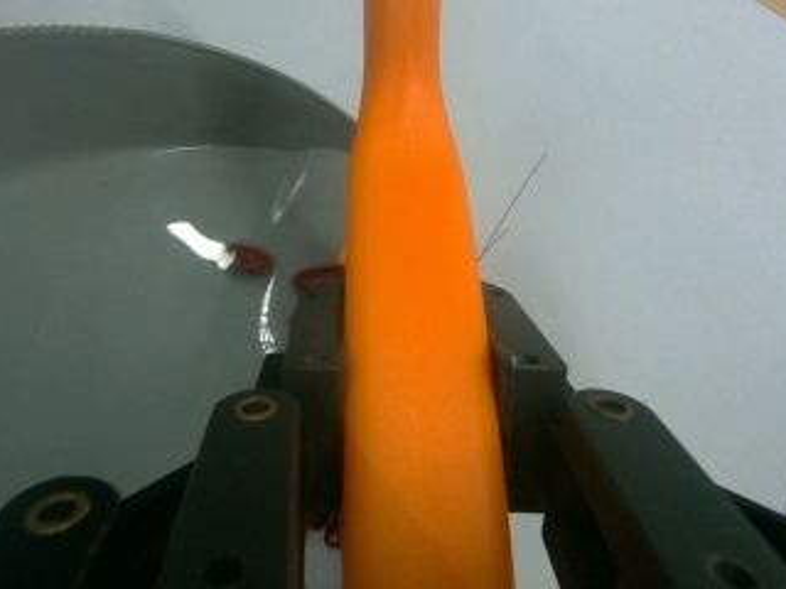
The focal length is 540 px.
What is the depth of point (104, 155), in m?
0.18
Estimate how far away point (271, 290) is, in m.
0.16
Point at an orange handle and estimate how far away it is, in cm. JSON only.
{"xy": [423, 477], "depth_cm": 7.2}
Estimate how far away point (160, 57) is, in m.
0.17
